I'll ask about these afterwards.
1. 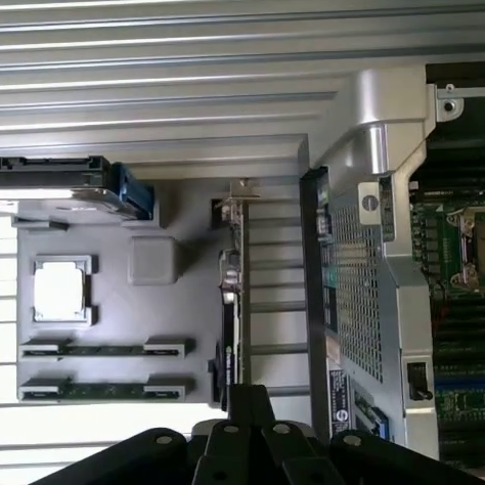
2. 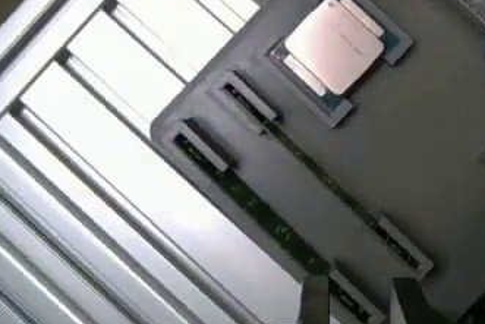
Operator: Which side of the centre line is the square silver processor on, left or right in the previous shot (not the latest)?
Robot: left
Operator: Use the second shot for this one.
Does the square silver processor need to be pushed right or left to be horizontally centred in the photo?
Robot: left
